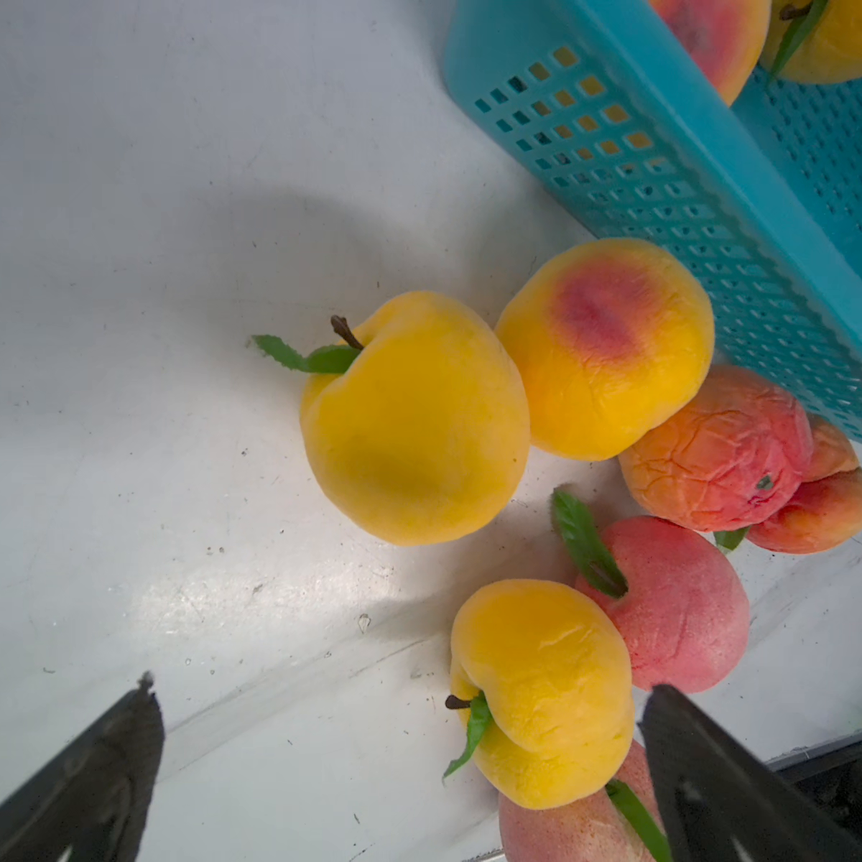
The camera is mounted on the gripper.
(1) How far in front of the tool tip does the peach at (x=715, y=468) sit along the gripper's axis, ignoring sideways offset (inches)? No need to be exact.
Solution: Around 4 in
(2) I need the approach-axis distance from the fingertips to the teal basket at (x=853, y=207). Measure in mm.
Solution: Around 243 mm
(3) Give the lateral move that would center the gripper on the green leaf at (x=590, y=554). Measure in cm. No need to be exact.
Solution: Right 10 cm
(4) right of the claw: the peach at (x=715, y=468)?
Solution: Yes
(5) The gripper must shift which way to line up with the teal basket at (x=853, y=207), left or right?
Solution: Right
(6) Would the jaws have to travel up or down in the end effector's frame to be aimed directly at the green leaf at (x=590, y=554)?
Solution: Down
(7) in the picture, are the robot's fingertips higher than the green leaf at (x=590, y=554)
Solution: No
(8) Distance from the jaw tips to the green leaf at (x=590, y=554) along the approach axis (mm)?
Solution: Around 119 mm
